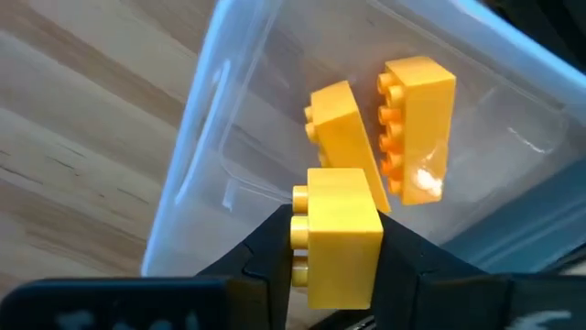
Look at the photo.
fingertips to the yellow block at pixel x=341, y=236 (centimetres): 2.9
